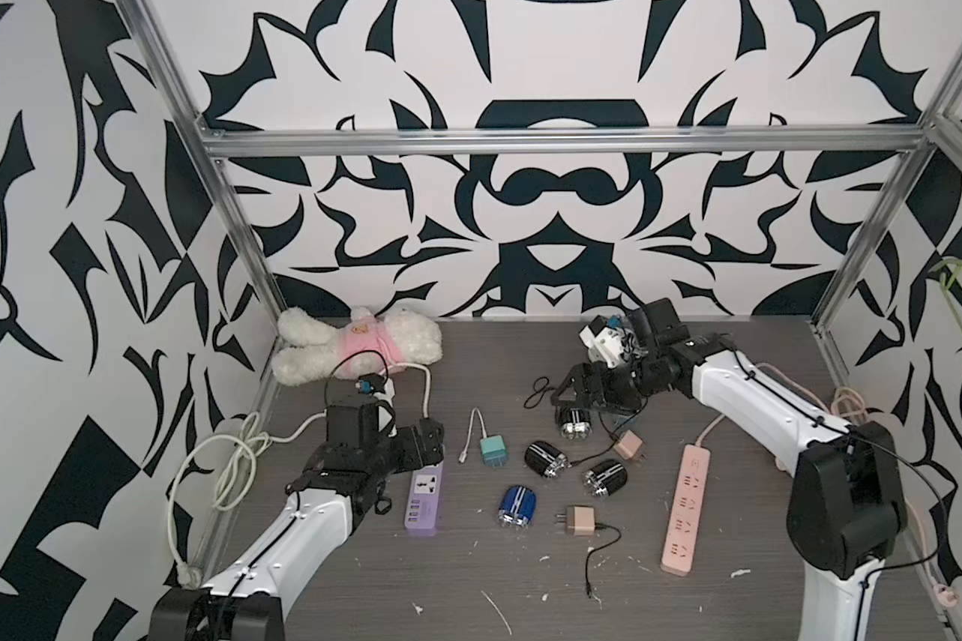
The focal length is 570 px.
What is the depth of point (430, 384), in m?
1.097
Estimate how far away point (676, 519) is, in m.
0.913
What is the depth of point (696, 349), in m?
0.692
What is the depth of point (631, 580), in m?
0.876
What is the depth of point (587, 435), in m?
1.022
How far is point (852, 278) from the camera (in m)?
1.154
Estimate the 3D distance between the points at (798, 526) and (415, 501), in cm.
58.6
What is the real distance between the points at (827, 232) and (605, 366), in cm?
61.0
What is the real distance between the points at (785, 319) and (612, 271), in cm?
41.8
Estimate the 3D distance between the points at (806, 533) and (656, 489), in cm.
42.0
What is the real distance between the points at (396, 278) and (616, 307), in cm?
47.7
